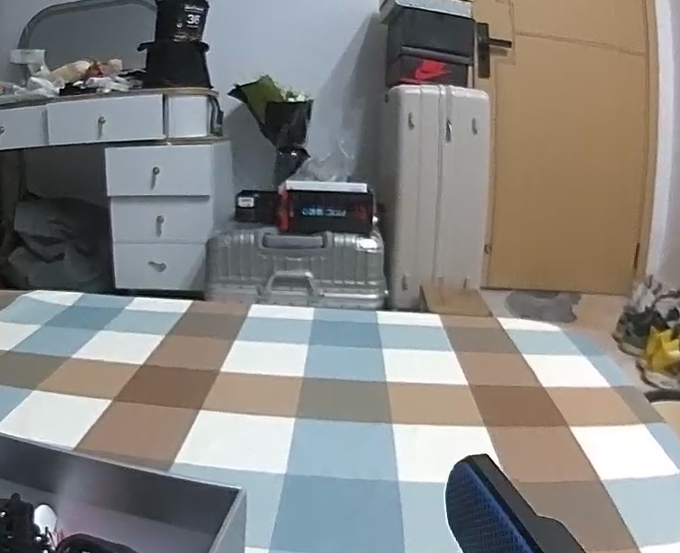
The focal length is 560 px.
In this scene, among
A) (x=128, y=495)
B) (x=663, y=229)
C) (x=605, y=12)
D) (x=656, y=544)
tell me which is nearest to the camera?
(x=128, y=495)

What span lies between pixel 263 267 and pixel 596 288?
1545mm

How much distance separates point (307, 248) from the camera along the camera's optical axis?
1423mm

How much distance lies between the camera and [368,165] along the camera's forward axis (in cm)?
207.3

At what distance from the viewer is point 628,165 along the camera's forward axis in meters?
2.10

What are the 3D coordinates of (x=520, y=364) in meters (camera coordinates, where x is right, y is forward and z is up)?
(0.157, 0.455, -0.072)

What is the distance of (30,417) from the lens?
1.047ft

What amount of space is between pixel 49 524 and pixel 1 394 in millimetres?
211

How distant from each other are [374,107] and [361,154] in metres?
0.19

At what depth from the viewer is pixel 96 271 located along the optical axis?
1.78 metres

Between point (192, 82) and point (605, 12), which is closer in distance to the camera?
point (192, 82)

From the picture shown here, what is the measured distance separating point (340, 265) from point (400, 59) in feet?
2.32

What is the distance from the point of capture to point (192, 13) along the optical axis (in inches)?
60.18

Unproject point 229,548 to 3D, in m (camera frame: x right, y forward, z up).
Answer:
(-0.033, 0.165, -0.089)

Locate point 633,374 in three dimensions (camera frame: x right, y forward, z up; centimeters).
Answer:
(85.0, 141.3, -26.1)

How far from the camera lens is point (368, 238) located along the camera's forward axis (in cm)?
144.8

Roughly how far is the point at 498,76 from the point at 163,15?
4.100 feet

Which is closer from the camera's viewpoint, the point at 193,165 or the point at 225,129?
the point at 193,165

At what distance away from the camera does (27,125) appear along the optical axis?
5.019 ft

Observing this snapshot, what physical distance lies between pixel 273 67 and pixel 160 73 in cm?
50.3

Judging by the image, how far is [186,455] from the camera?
30.3cm

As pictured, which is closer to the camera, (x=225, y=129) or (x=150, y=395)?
(x=150, y=395)

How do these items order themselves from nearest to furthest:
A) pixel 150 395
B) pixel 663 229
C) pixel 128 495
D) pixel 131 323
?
pixel 128 495 → pixel 150 395 → pixel 131 323 → pixel 663 229
